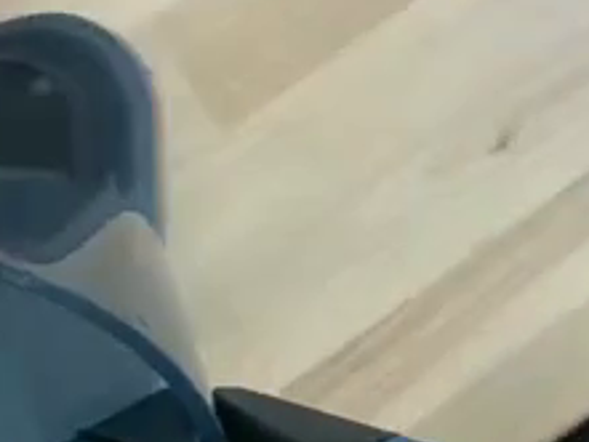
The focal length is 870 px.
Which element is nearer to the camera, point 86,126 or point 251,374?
point 86,126

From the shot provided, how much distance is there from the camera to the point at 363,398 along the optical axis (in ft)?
1.16

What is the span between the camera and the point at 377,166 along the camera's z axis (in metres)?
0.34

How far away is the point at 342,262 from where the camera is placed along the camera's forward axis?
338 mm

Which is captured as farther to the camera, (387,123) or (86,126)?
(387,123)

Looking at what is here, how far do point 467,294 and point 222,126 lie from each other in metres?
0.12

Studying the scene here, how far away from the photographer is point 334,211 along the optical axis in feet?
1.09

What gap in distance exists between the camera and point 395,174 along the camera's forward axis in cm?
33.9

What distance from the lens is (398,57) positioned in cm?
33.0

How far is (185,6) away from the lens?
11.68 inches

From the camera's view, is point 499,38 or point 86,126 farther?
point 499,38

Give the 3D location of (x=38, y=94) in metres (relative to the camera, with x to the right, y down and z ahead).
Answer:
(-0.084, -0.042, 0.277)

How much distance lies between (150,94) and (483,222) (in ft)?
0.47

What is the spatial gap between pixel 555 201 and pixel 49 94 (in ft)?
0.67

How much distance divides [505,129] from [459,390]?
10.6cm

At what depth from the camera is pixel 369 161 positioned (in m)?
0.33

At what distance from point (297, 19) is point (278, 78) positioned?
21 millimetres

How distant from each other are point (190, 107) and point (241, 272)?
6.4cm

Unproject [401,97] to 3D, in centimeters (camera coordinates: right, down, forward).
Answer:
(3.6, -4.5, 33.3)

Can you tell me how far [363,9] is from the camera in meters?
0.32

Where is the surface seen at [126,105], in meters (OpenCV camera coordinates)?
(-0.058, -0.040, 0.293)
